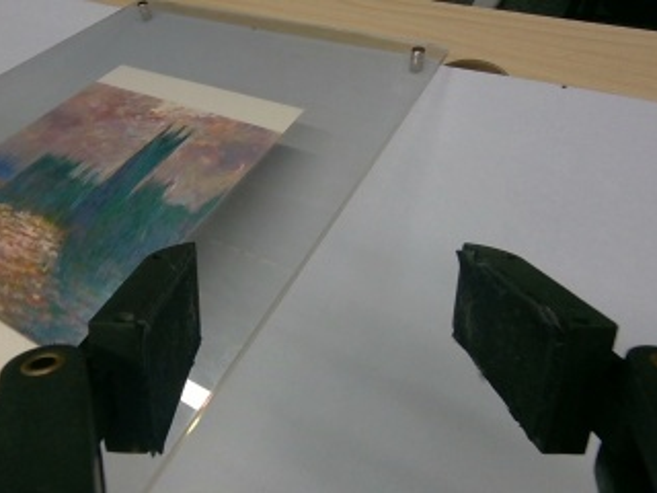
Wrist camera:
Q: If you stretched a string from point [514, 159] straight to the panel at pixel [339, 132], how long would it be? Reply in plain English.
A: From point [514, 159] to the panel at pixel [339, 132] it is 9.2 centimetres.
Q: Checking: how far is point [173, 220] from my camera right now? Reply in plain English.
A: Point [173, 220] sits 17.7 centimetres from the camera.
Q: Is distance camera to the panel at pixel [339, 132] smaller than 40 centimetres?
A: Yes
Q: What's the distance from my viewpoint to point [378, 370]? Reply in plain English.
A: The camera sees point [378, 370] at a depth of 18.2 centimetres.
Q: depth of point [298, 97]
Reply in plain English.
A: As far as I can tell, point [298, 97] is 27.3 centimetres from the camera.
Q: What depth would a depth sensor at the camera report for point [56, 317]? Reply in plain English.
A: Point [56, 317] appears at a camera distance of 14.7 centimetres.
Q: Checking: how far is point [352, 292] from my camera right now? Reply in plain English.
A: The image puts point [352, 292] at a depth of 20.2 centimetres.
